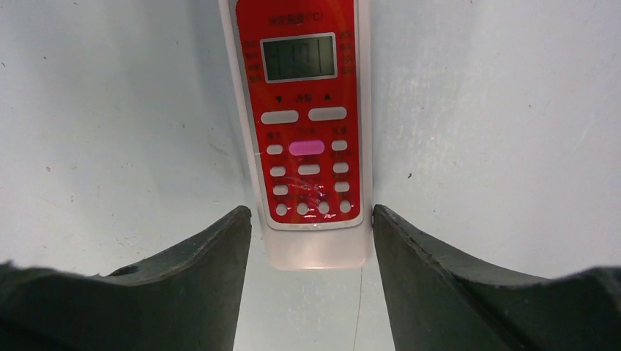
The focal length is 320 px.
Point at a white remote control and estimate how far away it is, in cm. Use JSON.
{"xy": [298, 40], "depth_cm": 11.3}
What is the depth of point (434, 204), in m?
0.159
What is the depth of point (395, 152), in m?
0.148
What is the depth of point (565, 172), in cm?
15.0
